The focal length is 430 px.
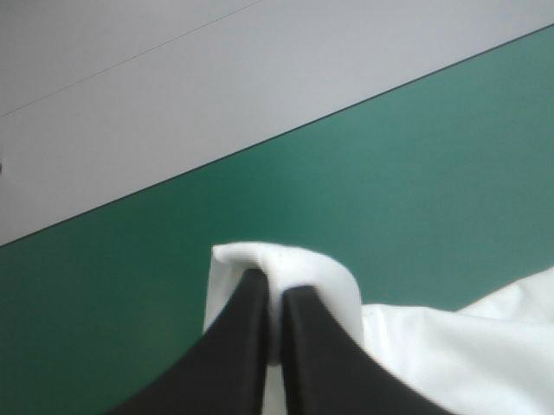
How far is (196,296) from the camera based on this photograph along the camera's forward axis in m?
0.277

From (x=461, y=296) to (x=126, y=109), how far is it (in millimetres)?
321

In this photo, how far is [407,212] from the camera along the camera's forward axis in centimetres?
26.6

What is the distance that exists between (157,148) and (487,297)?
0.267 m

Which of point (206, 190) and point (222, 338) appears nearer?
point (222, 338)

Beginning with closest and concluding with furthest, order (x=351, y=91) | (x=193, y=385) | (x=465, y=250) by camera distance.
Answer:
(x=193, y=385), (x=465, y=250), (x=351, y=91)

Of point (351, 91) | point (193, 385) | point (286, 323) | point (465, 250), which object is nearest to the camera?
point (193, 385)

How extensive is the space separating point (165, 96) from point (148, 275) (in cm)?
17.6

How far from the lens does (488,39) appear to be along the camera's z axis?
1.057ft

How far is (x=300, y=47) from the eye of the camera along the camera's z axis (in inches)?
14.92

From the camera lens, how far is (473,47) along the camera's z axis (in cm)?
32.2

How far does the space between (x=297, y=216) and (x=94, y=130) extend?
0.224 meters

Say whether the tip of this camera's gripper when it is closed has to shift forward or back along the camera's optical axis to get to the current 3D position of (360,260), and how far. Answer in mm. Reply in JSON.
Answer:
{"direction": "forward", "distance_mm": 137}

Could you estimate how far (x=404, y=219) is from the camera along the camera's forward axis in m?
0.264

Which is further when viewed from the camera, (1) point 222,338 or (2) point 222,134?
(2) point 222,134

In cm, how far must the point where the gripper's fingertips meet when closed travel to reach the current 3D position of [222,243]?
17.8

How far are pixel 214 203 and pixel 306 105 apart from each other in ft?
0.350

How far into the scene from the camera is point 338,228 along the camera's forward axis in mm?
274

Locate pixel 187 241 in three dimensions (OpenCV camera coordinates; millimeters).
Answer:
(-61, 40, 304)

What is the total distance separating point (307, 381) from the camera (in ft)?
0.219

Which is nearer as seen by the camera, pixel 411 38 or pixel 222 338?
pixel 222 338

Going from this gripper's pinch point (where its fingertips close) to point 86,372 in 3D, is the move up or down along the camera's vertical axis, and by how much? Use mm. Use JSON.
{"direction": "down", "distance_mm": 84}

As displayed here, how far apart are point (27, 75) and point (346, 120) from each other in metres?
0.382

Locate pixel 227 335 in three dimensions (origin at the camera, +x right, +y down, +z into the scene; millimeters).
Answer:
(-9, 29, 82)

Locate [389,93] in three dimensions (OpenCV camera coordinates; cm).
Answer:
(8.8, -7.0, 32.5)

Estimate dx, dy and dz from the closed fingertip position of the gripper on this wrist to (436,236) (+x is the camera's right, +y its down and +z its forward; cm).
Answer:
(9.4, -0.2, 13.2)

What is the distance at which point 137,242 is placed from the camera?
31.8 centimetres
